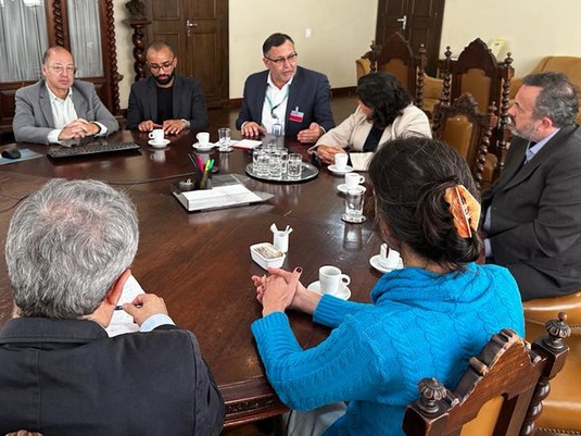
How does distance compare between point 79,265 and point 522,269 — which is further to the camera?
point 522,269

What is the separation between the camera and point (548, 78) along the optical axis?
2175mm

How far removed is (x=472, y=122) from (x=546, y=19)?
463 centimetres

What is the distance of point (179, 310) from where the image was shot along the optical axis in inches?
52.9

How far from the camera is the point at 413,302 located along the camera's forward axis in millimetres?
1047

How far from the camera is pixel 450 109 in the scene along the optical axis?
2.94 metres

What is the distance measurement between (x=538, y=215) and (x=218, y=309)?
1259mm

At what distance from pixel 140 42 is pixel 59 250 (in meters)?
6.05

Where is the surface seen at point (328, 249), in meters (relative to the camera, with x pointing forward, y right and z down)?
(1.71, 0.11, 0.09)

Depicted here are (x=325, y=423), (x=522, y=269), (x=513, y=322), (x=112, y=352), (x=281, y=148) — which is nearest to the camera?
(x=112, y=352)

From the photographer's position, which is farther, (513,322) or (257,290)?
(257,290)

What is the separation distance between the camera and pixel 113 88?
5.80 metres

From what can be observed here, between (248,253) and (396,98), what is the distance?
1.35 meters

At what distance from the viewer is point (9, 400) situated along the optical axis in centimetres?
78

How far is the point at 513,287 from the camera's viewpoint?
1174 mm

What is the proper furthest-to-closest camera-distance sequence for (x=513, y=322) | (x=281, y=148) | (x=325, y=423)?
(x=281, y=148), (x=325, y=423), (x=513, y=322)

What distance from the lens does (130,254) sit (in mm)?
975

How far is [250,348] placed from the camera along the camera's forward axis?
1213mm

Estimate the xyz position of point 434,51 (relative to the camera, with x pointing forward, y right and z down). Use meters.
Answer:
(7.98, 1.98, -2.29)

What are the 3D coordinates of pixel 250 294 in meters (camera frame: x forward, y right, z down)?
(1.43, -0.10, 0.19)

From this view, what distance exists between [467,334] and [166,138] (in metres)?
2.36

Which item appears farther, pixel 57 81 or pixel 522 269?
pixel 57 81

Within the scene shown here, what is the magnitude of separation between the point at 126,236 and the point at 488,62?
4203mm
